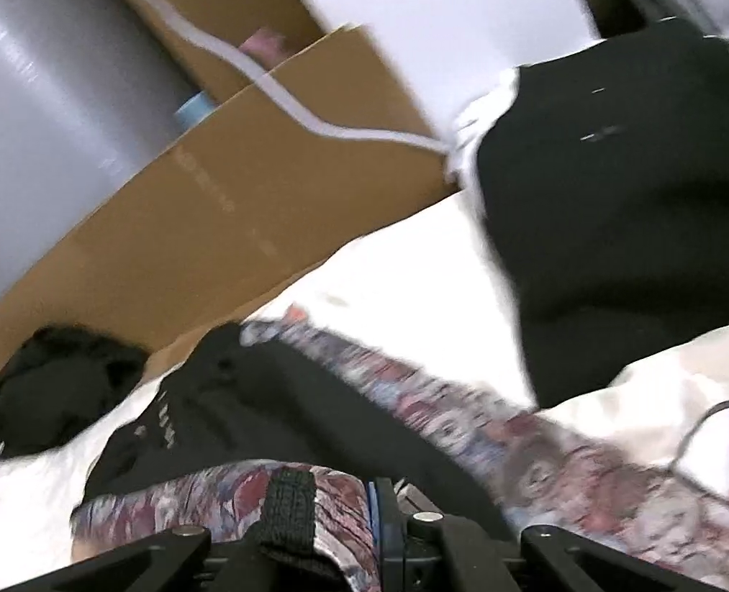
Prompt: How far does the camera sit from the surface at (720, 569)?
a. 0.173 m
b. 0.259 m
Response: a. 0.173 m

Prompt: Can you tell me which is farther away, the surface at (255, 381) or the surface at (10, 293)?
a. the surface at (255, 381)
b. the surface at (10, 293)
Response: b. the surface at (10, 293)

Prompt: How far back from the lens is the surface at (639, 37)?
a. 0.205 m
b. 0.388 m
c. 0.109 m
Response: b. 0.388 m

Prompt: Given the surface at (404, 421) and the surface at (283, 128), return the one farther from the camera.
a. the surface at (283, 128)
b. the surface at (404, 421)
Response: a. the surface at (283, 128)

